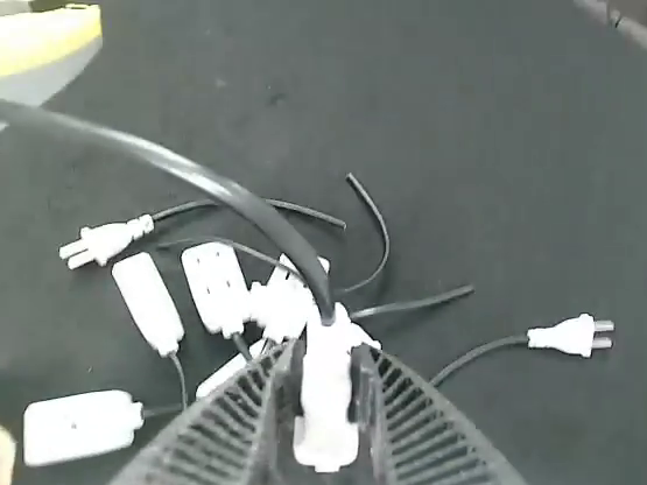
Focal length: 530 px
How wide do my fingers need to spread to hold the lone socket near (82, 426), in centimetres?
3.3 centimetres
The white connector near (325, 419) — depth, in centimetres?
12.9 centimetres
